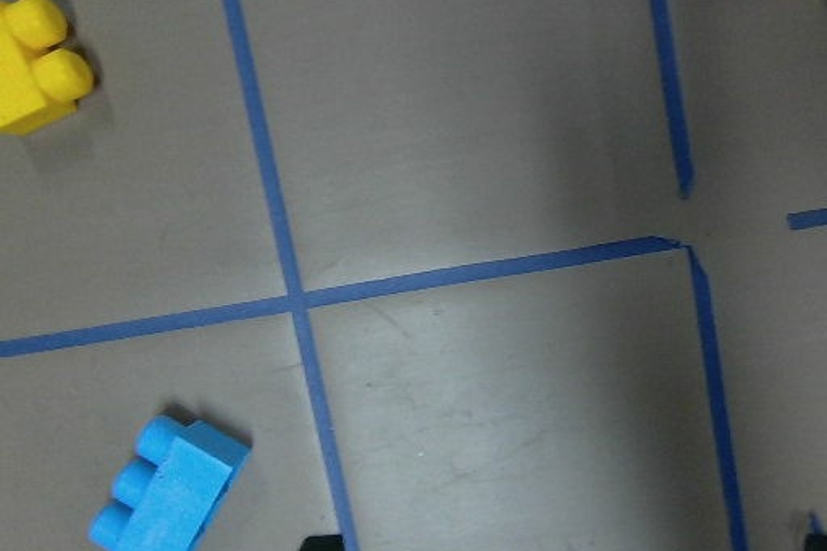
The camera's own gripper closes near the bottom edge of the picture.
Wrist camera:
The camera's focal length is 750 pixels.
(1) Estimate depth: the blue block. Reply in plain English.
Solution: Around 432 mm.
(2) Is the blue block on the gripper's right or left side? Reply in plain English.
Solution: Left!
